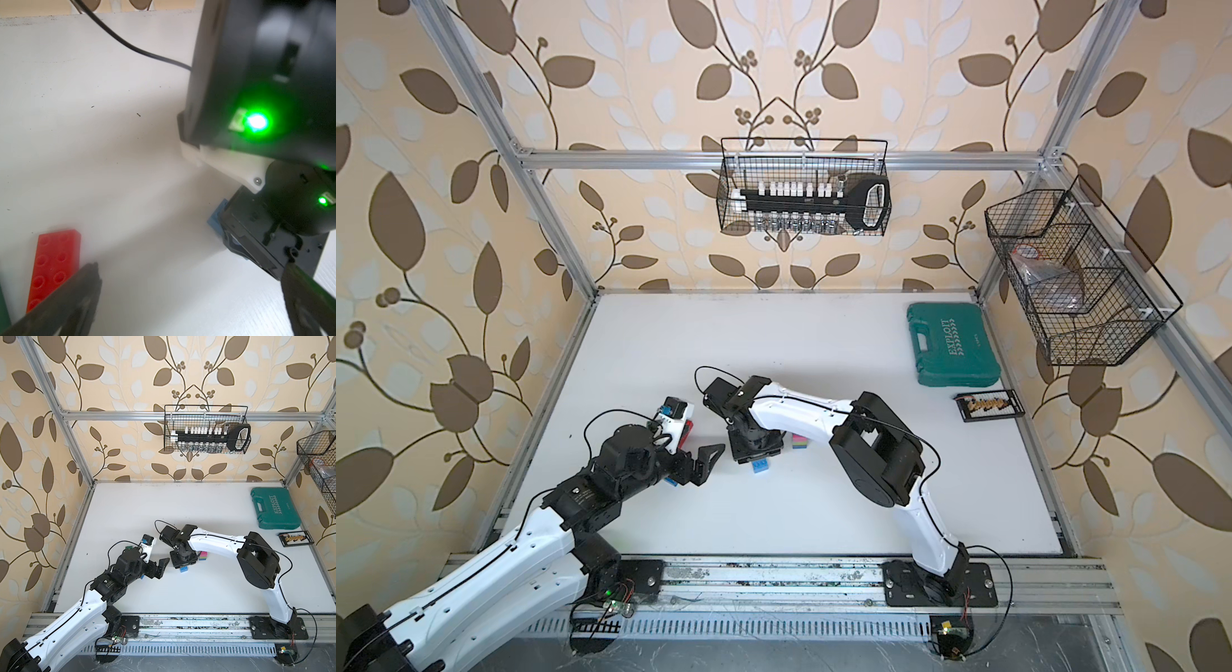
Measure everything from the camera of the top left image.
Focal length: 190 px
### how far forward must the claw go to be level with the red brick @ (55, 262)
About 0.054 m

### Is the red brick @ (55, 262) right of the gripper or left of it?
Left

